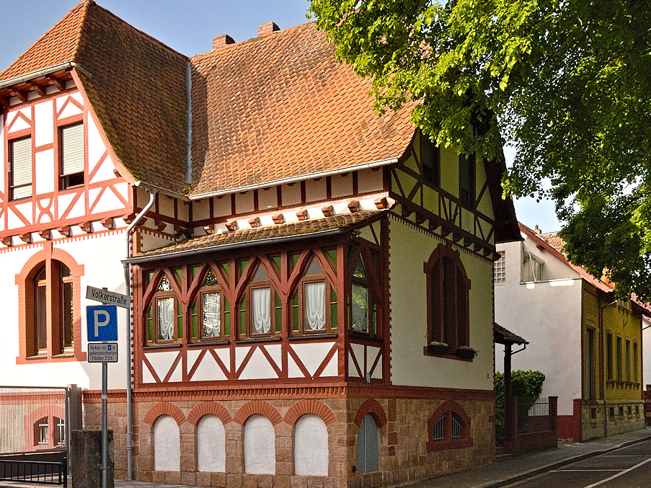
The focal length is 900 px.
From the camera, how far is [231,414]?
1758 cm

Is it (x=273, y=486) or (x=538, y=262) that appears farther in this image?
(x=538, y=262)

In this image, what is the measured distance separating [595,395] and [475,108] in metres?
20.7

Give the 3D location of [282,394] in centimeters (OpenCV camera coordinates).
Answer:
(-78, 277, 1686)

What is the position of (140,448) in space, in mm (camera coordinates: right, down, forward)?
(-3724, 4144, 18910)

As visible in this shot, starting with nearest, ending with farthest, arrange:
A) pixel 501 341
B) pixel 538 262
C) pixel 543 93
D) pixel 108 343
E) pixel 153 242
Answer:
pixel 108 343 → pixel 543 93 → pixel 153 242 → pixel 501 341 → pixel 538 262

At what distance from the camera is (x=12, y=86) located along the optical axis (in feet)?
69.5

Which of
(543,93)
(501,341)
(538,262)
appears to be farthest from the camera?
(538,262)

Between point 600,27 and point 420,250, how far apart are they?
779 centimetres

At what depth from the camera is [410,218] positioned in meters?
18.8

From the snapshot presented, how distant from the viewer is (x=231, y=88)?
2365cm

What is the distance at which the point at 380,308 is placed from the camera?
17.4m

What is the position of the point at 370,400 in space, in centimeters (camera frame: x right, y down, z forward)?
(85, 289, 1678)

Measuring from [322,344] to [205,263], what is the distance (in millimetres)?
3202

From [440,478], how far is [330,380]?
4.33 metres

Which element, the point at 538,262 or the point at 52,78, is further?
the point at 538,262

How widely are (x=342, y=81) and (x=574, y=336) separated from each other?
15080mm

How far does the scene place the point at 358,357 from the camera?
16.6 metres

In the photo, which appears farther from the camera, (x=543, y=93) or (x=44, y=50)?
(x=44, y=50)

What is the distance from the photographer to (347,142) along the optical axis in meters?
18.4

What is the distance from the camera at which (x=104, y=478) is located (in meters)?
11.3

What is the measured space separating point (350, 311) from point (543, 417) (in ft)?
43.2

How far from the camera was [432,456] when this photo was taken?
19.1 m
